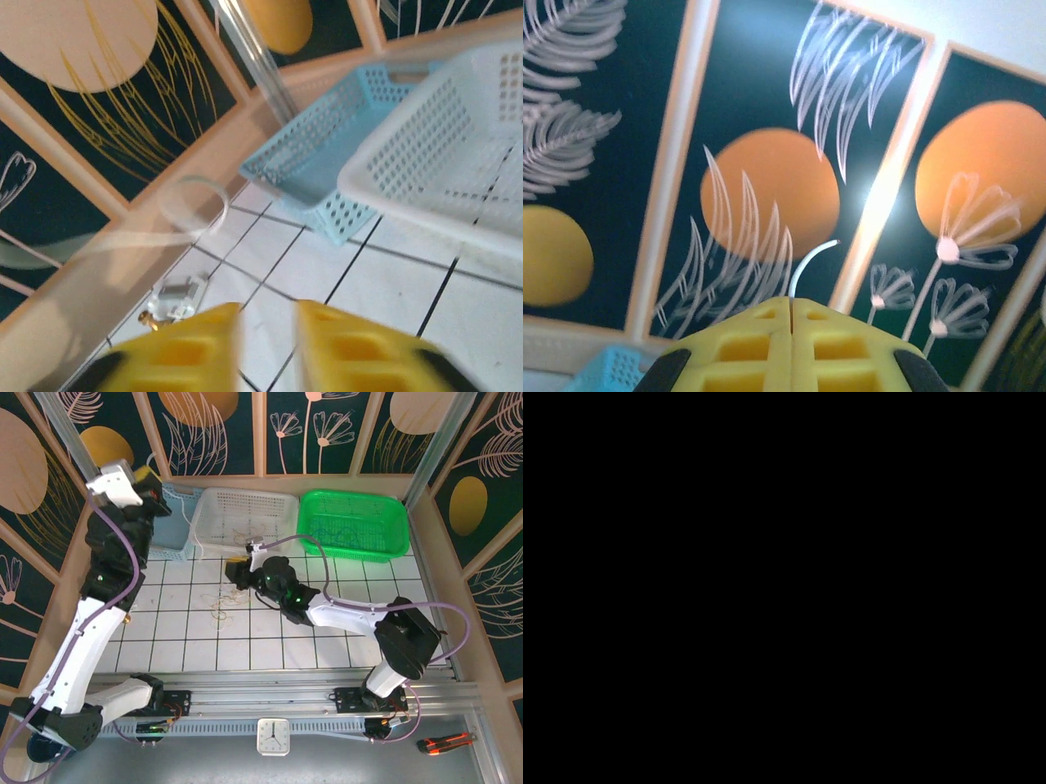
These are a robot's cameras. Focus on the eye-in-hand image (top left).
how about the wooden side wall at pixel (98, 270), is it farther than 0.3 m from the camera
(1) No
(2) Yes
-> (2) Yes
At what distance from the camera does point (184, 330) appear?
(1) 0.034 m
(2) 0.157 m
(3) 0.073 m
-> (3) 0.073 m
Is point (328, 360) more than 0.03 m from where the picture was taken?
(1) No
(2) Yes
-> (2) Yes
